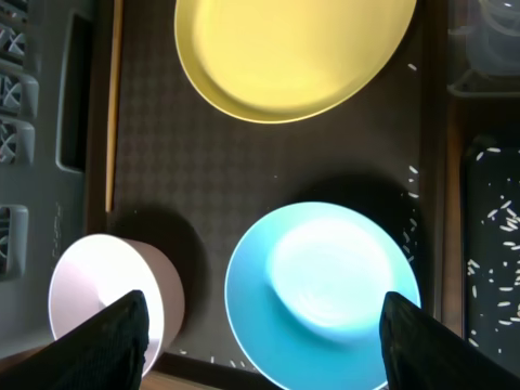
How should the TCP move, along its own three axes, to reach the light blue bowl located at (308, 355) in metres? Reply in plain English.
Answer:
About 0.033 meters to the right, 0.134 meters down and 0.104 meters forward.
Is the black tray located at (493, 174) further left than the gripper is?
Answer:
No.
If the end effector travels 0.09 meters straight along where it's pointed, does it stop short of the black tray located at (493, 174)?
Answer:
Yes.
